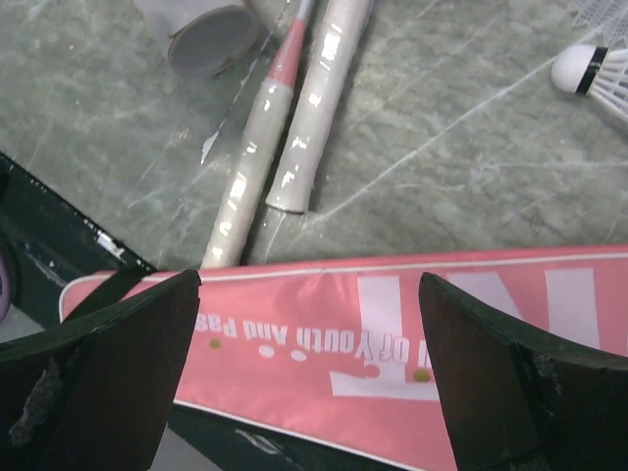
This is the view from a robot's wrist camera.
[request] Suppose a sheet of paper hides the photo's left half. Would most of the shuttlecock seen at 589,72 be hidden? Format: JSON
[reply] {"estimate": "no"}
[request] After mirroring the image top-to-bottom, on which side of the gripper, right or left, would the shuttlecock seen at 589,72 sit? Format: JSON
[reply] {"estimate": "right"}
